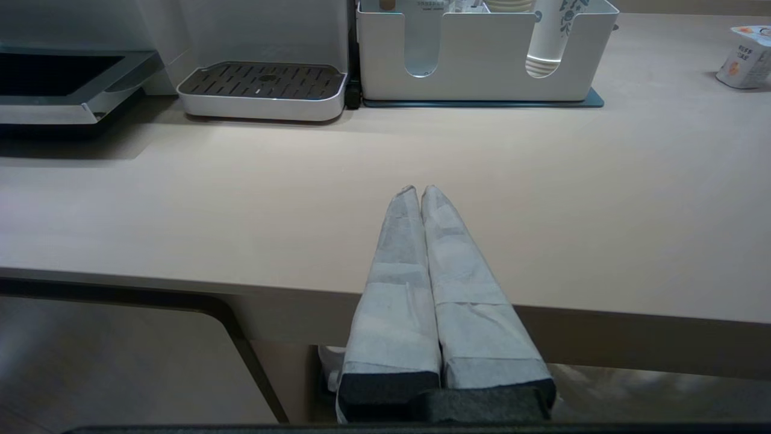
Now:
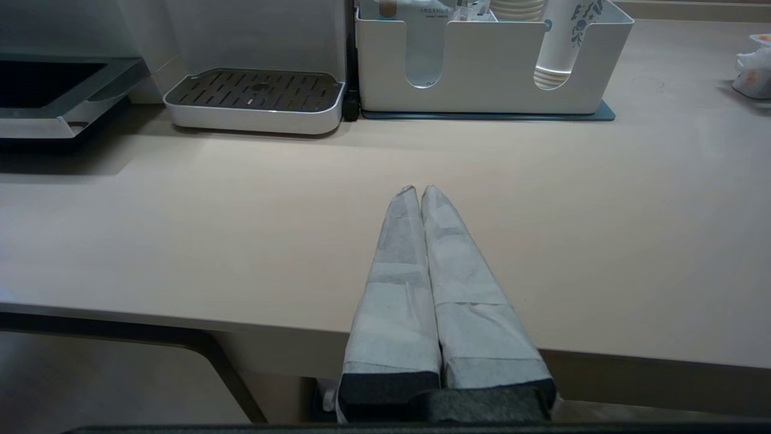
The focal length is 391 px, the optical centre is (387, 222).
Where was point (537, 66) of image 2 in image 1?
[528, 56]
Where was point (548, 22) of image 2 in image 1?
[538, 13]
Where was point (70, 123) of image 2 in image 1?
[91, 110]
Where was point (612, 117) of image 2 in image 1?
[601, 103]
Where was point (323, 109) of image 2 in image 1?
[326, 97]
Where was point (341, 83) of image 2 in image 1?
[343, 74]
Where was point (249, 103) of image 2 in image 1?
[257, 93]
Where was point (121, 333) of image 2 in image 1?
[143, 299]
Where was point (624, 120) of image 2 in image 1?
[614, 106]
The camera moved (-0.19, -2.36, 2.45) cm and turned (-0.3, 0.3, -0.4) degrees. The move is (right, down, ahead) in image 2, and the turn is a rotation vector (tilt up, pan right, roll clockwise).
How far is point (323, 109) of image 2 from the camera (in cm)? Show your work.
Same point in image 1: (326, 97)
Lens distortion: small
Without the rotation = (326, 97) rotated by (0.3, -0.3, 0.4) degrees = (325, 94)
Parallax in y = 94 - 109 = -15 px
Pixels from centre = 94 - 222 = -128 px
Depth = (focal length · move down - pixels from centre · move ahead) / parallax = (391 · (-2.36) - (-128) · 2.45) / (-15) = (-922.76 - (-313.6)) / (-15) = -609.16 / (-15) = 40.6 cm
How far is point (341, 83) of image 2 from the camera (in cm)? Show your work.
Same point in image 1: (343, 74)
Lens distortion: small
Without the rotation = (343, 74) rotated by (0.3, -0.3, 0.4) degrees = (342, 71)
Parallax in y = 71 - 83 = -12 px
Pixels from centre = 71 - 222 = -151 px
Depth = (focal length · move down - pixels from centre · move ahead) / parallax = (391 · (-2.36) - (-151) · 2.45) / (-12) = (-922.76 - (-369.95)) / (-12) = -552.81 / (-12) = 46.1 cm
